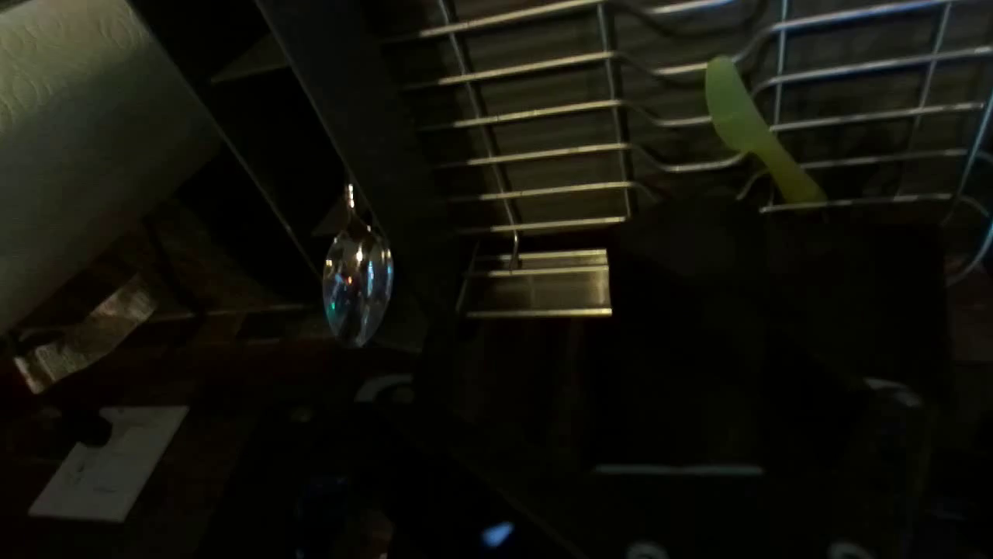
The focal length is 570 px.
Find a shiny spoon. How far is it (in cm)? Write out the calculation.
Pixel: (357, 282)
Edge pixels: (325, 262), (393, 270)
Size in pixels = √((393 - 325)² + (270 - 262)²) = 68 px
True size ≈ 3.8 cm
Distance = focal length × true size / size in pixels = 570 × 3.8 / 68 = 31.9 cm
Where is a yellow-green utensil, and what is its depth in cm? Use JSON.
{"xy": [739, 125], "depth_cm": 29.3}
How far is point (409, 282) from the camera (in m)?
0.333
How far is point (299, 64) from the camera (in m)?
0.245
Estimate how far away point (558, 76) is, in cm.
33.6
